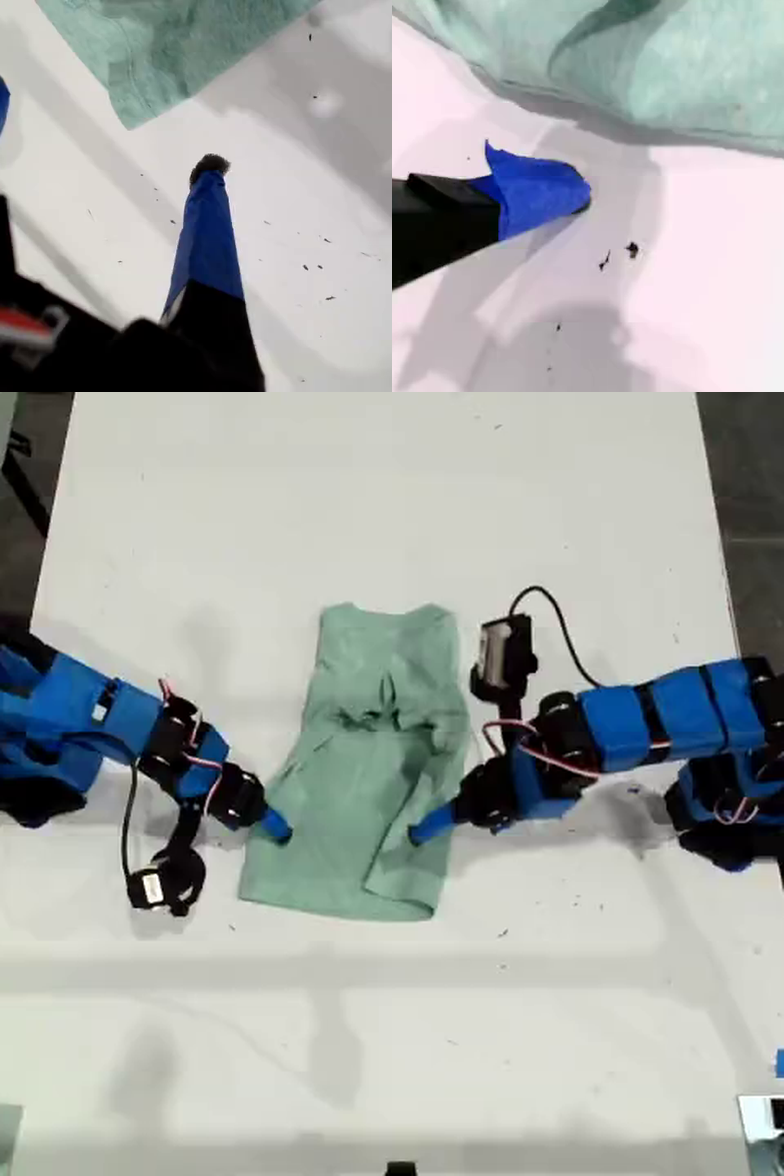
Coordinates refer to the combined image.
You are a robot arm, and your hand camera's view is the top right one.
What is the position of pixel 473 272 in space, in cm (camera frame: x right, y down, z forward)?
(-3.5, 2.6, 15.5)

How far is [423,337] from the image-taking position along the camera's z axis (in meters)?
0.152

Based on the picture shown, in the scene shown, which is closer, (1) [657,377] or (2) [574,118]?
(1) [657,377]

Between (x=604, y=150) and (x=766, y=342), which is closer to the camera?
(x=766, y=342)

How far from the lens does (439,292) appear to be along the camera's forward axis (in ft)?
0.515

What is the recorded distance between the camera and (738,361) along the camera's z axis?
11.2cm

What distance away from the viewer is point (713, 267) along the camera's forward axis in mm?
124

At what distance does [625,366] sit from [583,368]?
0.012 m

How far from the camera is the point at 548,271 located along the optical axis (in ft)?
0.473

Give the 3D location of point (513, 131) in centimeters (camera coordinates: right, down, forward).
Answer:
(-2.6, -2.5, 17.5)

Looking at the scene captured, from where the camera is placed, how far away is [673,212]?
0.136 metres

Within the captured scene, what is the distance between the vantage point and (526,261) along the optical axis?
149 millimetres

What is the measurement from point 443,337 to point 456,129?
0.083m

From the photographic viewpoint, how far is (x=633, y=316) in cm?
12.7

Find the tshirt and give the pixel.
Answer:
(783,41)
